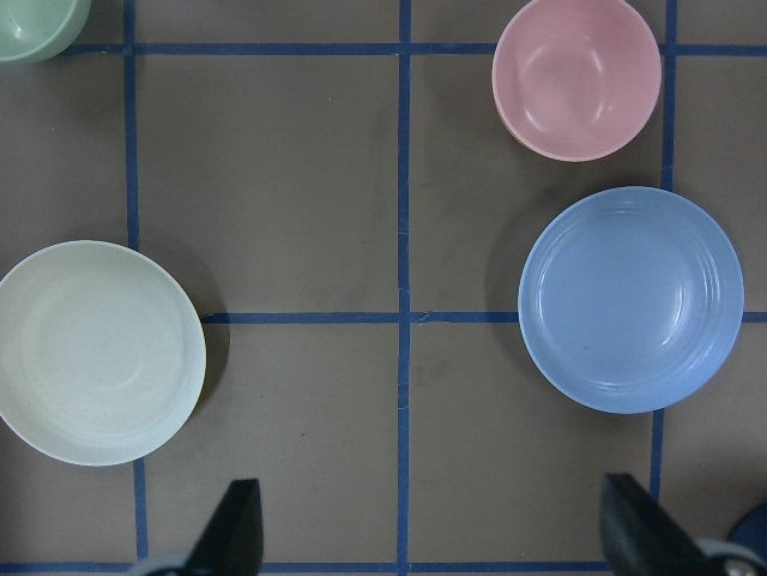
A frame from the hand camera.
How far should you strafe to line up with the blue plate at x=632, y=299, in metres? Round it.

That's 0.21 metres right.

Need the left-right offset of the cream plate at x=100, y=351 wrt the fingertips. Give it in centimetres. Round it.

Should be 27 centimetres left.

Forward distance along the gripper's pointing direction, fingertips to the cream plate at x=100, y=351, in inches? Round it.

14 inches more.

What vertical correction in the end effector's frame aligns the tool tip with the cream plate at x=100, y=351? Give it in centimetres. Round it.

Move 4 centimetres down.

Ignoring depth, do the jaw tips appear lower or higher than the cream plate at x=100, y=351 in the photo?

The jaw tips are lower in the photo.

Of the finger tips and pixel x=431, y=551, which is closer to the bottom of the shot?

Pixel x=431, y=551 is nearer the bottom of the shot than the finger tips.

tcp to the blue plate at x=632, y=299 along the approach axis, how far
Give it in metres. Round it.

0.35 metres along the approach axis.

